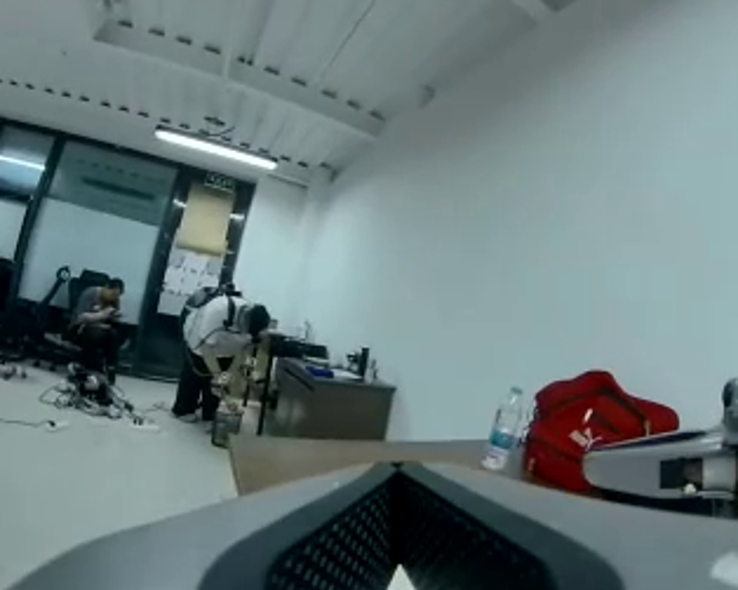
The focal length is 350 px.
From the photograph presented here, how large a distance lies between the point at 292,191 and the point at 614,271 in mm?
3869

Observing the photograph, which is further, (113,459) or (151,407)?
(151,407)

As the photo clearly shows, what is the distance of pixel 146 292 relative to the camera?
3.694m

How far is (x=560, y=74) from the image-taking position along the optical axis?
1.318m

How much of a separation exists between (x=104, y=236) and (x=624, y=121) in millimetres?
4648

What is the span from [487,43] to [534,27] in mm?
451

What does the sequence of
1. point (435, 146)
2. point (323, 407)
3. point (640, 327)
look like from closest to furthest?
point (640, 327), point (323, 407), point (435, 146)

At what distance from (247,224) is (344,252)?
1.592 meters

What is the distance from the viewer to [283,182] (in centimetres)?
420.2

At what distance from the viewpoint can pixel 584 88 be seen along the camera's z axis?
1.195 metres

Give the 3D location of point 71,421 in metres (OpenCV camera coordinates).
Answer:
(-2.027, 0.855, 1.950)

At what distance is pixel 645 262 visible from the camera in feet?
2.998

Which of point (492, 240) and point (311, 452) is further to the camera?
point (492, 240)

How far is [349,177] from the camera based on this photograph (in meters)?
3.418

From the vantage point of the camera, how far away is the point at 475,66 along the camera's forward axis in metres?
1.903

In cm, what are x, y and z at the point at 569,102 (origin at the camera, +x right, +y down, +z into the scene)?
(83.3, -81.3, 125.5)

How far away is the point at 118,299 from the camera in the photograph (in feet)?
10.537

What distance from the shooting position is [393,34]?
199.9cm

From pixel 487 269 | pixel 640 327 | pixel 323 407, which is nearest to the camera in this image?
pixel 640 327

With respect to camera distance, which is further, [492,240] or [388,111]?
[388,111]

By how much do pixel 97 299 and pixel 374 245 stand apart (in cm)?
278.6

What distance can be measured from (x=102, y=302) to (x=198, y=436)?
1.795 metres

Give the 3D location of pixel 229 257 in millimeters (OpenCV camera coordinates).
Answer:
(-1672, -451, 4093)
